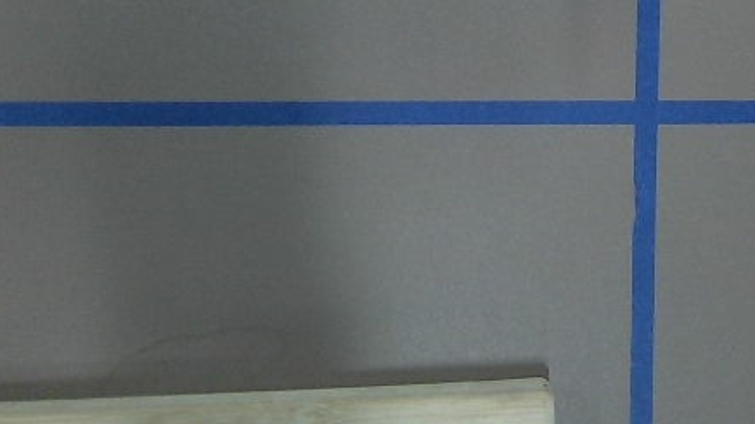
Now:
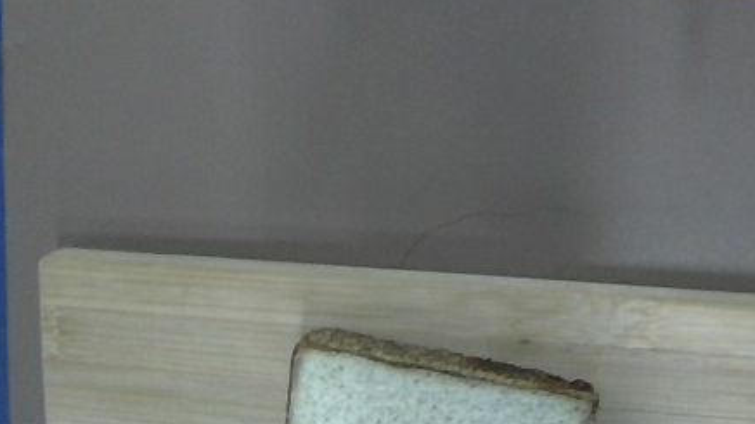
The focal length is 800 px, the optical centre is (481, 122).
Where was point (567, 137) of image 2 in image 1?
[247, 263]
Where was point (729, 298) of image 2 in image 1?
[393, 392]
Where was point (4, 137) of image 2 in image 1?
out of view
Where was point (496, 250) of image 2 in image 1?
[190, 370]
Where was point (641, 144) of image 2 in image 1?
[313, 264]
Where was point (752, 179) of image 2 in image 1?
[409, 286]
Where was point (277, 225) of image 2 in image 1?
out of view
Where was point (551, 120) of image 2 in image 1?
[232, 249]
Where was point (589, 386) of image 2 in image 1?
out of view
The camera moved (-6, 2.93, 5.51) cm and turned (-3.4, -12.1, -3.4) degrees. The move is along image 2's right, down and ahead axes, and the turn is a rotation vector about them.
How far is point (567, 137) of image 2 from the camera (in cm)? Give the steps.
Match in image 1: (247, 263)
Lens distortion: small
Without the rotation = (247, 263) rotated by (3.4, 12.1, 3.4) degrees = (417, 201)
Disparity in x = 417 - 567 = -150 px
Pixels from centre = 417 - 481 = -64 px
Depth = (focal length · move right - pixels from centre · move ahead) / disparity = (800 · (-6) - (-64) · 5.51) / (-150) = (-4800 - (-352.64)) / (-150) = -4447.36 / (-150) = 29.6 cm
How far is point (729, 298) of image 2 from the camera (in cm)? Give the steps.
Match in image 1: (393, 392)
Lens distortion: small
Without the rotation = (393, 392) rotated by (3.4, 12.1, 3.4) degrees = (548, 339)
Disparity in x = 548 - 729 = -181 px
Pixels from centre = 548 - 481 = 67 px
Depth = (focal length · move right - pixels from centre · move ahead) / disparity = (800 · (-6) - 67 · 5.51) / (-181) = (-4800 - 369.17) / (-181) = -5169.17 / (-181) = 28.6 cm
